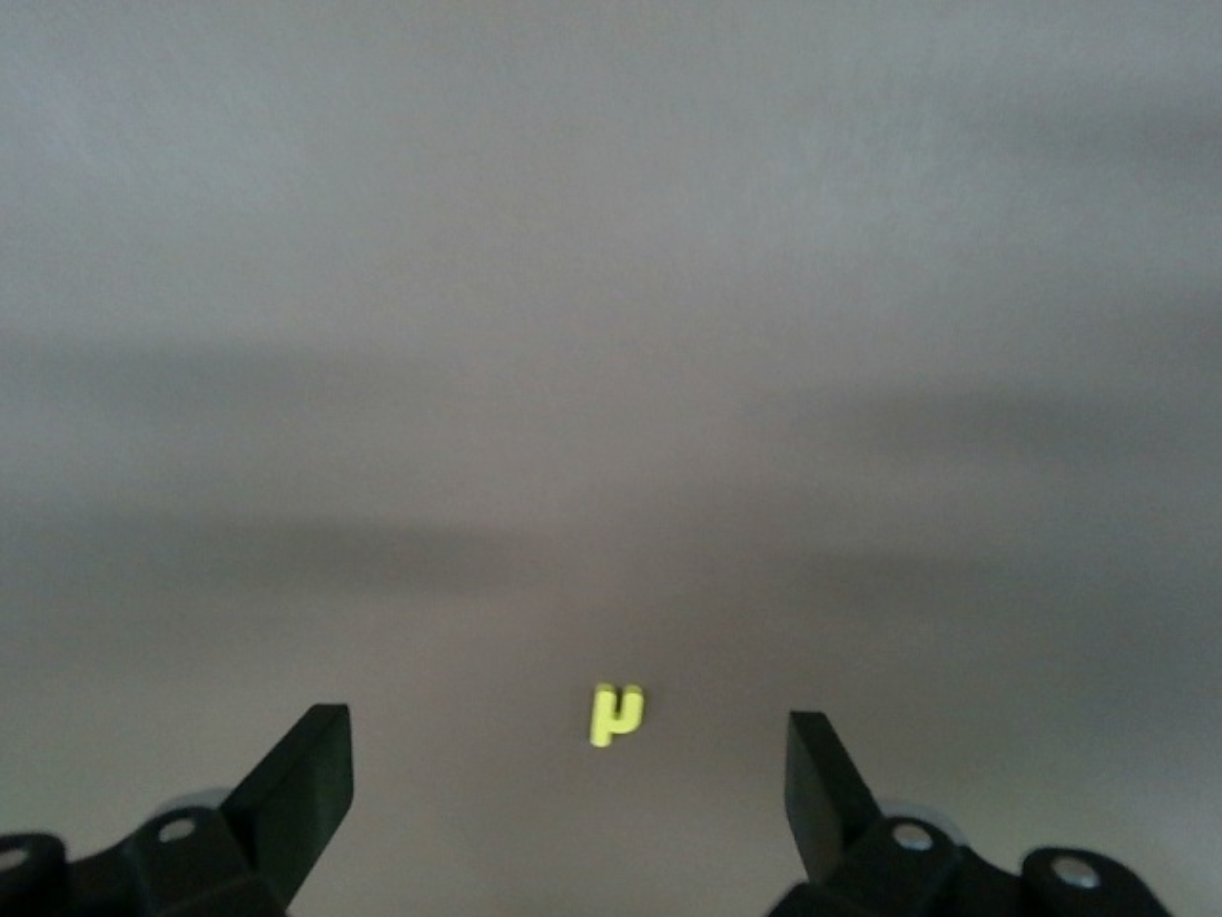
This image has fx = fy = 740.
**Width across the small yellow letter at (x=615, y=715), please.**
2.7 centimetres or so.

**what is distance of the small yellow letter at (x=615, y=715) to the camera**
Looks like 39.2 centimetres.

